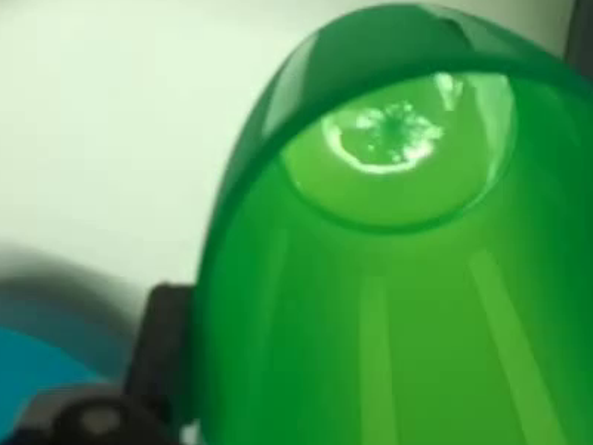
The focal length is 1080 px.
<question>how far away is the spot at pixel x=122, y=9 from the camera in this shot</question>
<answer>27.8 cm</answer>
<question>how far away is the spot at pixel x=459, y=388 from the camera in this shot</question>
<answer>18.3 cm</answer>
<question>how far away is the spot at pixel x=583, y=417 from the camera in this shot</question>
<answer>17.0 cm</answer>
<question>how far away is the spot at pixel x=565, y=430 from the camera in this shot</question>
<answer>17.1 cm</answer>
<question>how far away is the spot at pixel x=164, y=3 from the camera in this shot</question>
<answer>27.5 cm</answer>
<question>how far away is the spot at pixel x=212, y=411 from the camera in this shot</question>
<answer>14.9 cm</answer>
